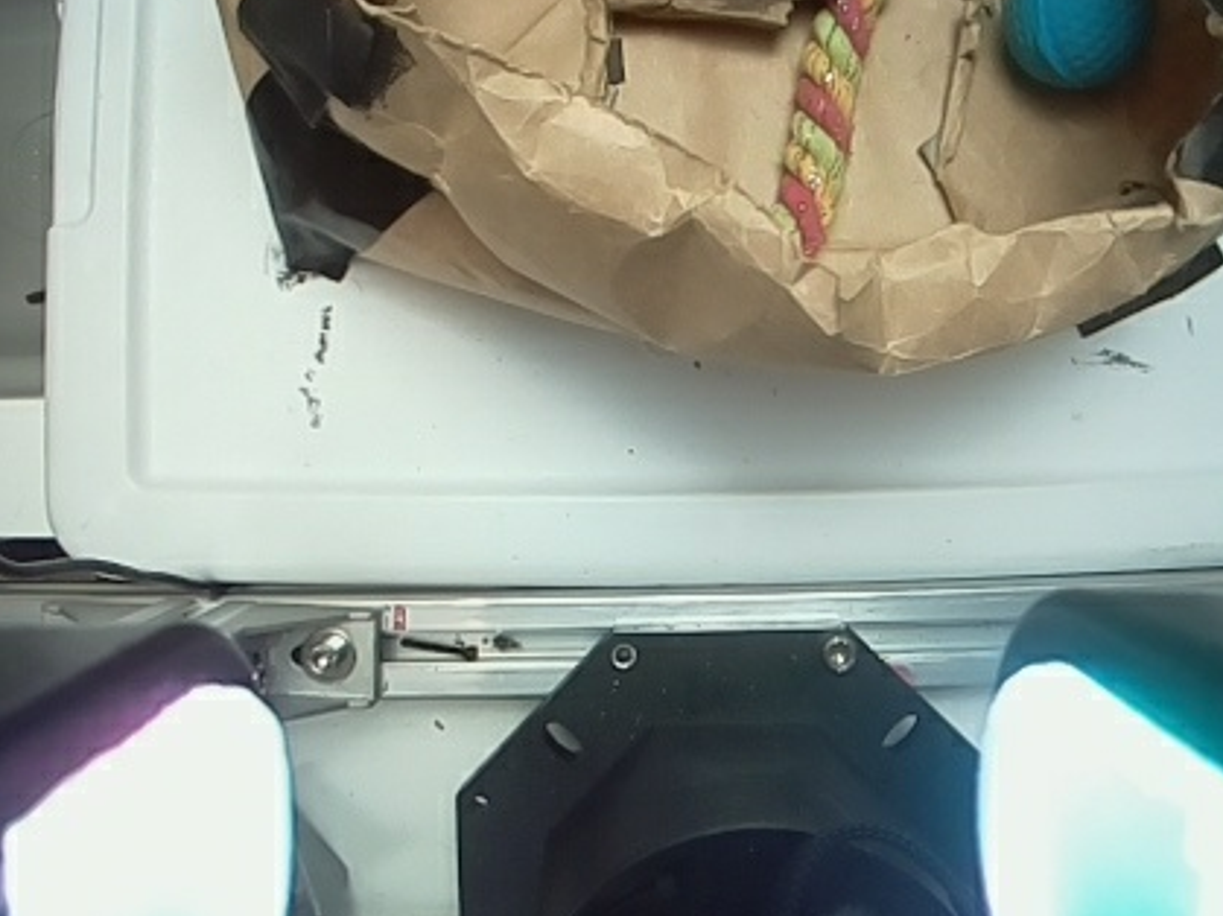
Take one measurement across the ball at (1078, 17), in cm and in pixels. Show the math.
Actual size ≈ 3.9 cm
Edges: (1002, 17), (1151, 17)
Size in the image = 1151 − 1002 = 149 px
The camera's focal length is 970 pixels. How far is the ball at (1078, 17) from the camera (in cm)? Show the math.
Depth = focal length × actual size ÷ size in the image = 970 × 3.9 ÷ 149 = 25.4 cm
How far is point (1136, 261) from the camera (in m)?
0.18
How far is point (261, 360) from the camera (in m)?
0.28
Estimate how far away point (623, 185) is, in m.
0.17
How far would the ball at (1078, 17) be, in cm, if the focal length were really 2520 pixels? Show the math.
Depth = focal length × actual size ÷ size in the image = 2520 × 3.9 ÷ 149 = 66.0 cm
